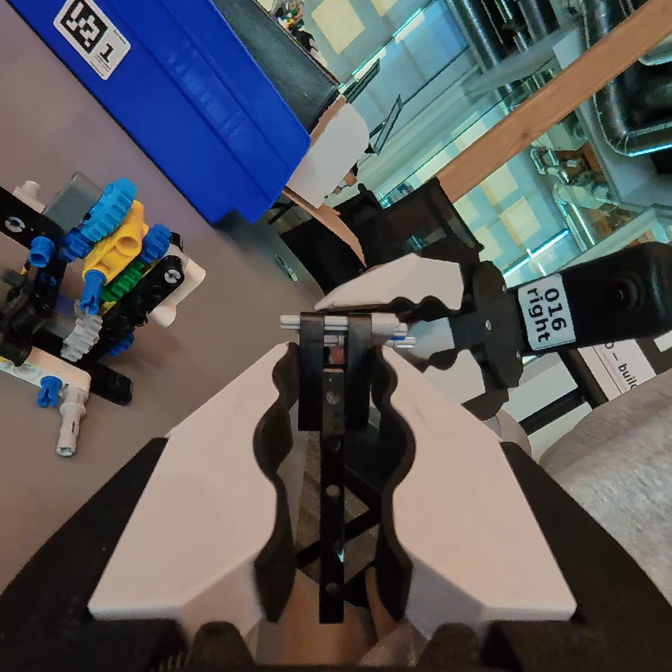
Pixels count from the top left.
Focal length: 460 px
From the lens, pixel (510, 511) is about 7.4 cm away.
From the lens, pixel (369, 204) is about 237.0 cm away.
From the lens, pixel (368, 394) is about 15.1 cm away.
From the lens, pixel (264, 427) is about 9.6 cm away.
From the lens, pixel (114, 297) is about 15.8 cm away.
